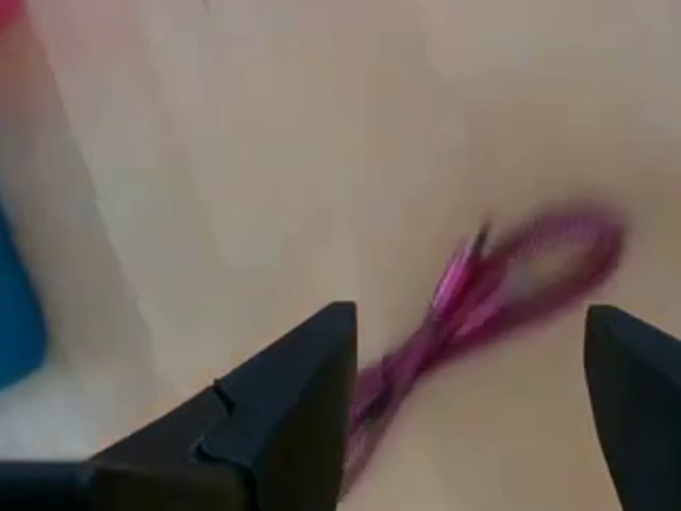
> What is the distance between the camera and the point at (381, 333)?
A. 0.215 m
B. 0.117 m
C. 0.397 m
A. 0.215 m
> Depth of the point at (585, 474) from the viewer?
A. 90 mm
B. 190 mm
B. 190 mm
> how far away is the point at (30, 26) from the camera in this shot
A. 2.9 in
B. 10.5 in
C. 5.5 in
B. 10.5 in
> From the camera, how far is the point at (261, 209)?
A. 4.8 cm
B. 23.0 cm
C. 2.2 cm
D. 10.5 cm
B. 23.0 cm
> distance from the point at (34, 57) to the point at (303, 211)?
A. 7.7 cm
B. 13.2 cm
B. 13.2 cm
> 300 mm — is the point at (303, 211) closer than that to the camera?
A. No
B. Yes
B. Yes
